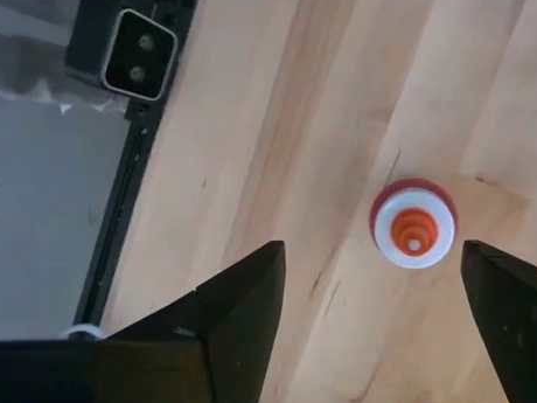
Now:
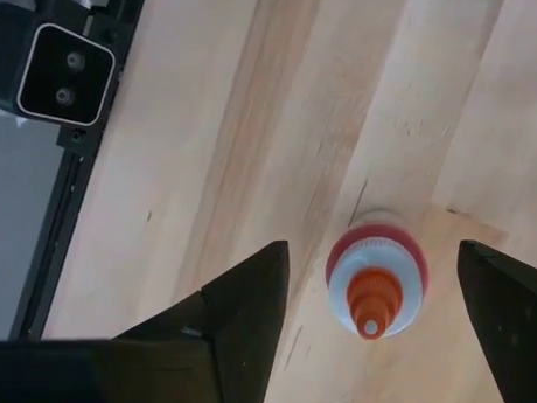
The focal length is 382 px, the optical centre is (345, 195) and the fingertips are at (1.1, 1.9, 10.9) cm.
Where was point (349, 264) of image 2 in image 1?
[389, 210]
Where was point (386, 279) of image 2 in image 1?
[425, 216]
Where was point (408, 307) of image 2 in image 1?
[443, 240]
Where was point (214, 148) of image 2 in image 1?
[262, 122]
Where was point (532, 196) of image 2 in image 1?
out of view
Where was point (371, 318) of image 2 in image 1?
[415, 238]
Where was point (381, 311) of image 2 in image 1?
[422, 234]
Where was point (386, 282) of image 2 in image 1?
[425, 218]
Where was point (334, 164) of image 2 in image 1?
[370, 135]
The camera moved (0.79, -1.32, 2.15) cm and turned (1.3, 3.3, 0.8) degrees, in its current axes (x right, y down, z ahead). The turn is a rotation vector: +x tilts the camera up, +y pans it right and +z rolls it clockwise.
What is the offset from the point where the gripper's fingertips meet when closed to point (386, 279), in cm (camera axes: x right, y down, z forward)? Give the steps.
In image 1: (425, 216)
Lens distortion: small
Without the rotation = (425, 216) rotated by (-1.3, -3.3, -0.8) degrees = (403, 223)
Disparity in y = 223 - 279 = -56 px
Pixels from centre = 223 - 195 = 28 px
Depth = (focal length * move down - pixels from centre * move ahead) / disparity = (382 * (-1.32) - 28 * 2.15) / (-56) = (-504.24 - 60.2) / (-56) = -564.44 / (-56) = 10.1 cm
Right of the camera = (x - centre x) * depth / focal length = (386 - 345) * 10.1 / 382 = 1.1 cm
Down from the camera = (y - centre y) * depth / focal length = (279 - 195) * 10.1 / 382 = 2.2 cm
From the fingertips = (right, down, depth) - fingertips = (1.1, 2.2, 10.1) - (1.1, 1.9, 10.9) = (0.0, 0.3, -0.8) cm
Between the fingers? yes
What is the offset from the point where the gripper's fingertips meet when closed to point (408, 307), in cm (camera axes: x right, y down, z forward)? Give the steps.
In image 1: (443, 240)
Lens distortion: small
Without the rotation = (443, 240) rotated by (-1.3, -3.3, -0.8) degrees = (421, 247)
Disparity in y = 247 - 307 = -60 px
Pixels from centre = 247 - 195 = 52 px
Depth = (focal length * move down - pixels from centre * move ahead) / disparity = (382 * (-1.32) - 52 * 2.15) / (-60) = (-504.24 - 111.8) / (-60) = -616.04 / (-60) = 10.3 cm
Right of the camera = (x - centre x) * depth / focal length = (408 - 345) * 10.3 / 382 = 1.7 cm
Down from the camera = (y - centre y) * depth / focal length = (307 - 195) * 10.3 / 382 = 3.0 cm
From the fingertips = (right, down, depth) - fingertips = (1.7, 3.0, 10.3) - (1.1, 1.9, 10.9) = (0.6, 1.1, -0.6) cm
Between the fingers? yes
